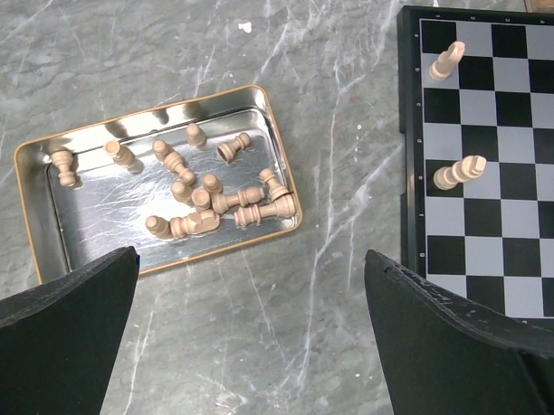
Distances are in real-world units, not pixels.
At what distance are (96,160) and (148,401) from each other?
0.201 m

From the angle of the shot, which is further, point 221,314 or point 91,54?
point 91,54

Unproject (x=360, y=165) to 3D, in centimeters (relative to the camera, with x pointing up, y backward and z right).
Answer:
(3.7, -34.1, 7.2)

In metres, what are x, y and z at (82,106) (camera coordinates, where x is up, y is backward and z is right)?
(0.088, -0.332, -0.168)

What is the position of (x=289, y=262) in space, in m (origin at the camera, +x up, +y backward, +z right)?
(-0.046, -0.325, 0.010)

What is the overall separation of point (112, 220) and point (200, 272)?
0.085 m

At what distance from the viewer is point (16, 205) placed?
1.039ft

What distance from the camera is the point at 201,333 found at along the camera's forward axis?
312 mm

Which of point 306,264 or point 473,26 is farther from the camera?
point 473,26

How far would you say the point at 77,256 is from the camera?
12.30 inches

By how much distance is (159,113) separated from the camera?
11.61 inches

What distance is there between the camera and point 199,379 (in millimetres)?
307

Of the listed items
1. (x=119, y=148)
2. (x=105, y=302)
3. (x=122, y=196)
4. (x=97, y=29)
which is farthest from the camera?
(x=97, y=29)

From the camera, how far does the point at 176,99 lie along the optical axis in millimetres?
339

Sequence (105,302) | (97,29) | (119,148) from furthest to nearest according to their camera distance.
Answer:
(97,29)
(119,148)
(105,302)

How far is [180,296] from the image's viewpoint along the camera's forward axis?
31.6cm

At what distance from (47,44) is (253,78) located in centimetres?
18.4

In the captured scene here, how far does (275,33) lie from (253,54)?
28 millimetres

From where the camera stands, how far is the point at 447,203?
1.060ft

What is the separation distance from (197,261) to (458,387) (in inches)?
10.37

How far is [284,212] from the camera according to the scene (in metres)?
0.312

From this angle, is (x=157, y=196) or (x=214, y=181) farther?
(x=157, y=196)

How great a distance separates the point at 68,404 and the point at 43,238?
0.777 feet
